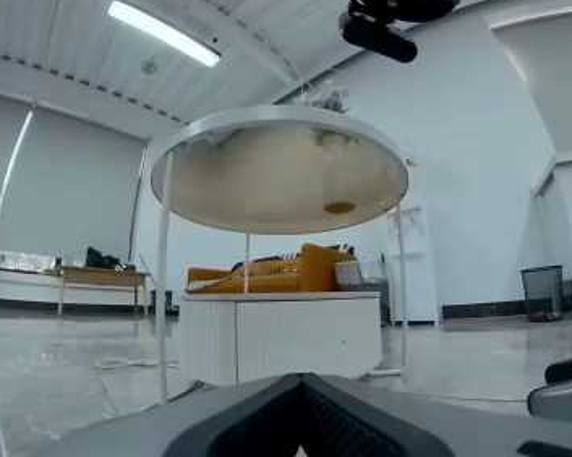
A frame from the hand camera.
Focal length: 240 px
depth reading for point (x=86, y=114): 2.66 metres
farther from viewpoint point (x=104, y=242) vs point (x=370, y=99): Point (x=104, y=242)
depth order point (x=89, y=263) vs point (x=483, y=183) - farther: Point (x=89, y=263)
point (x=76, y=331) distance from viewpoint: 1.06 metres
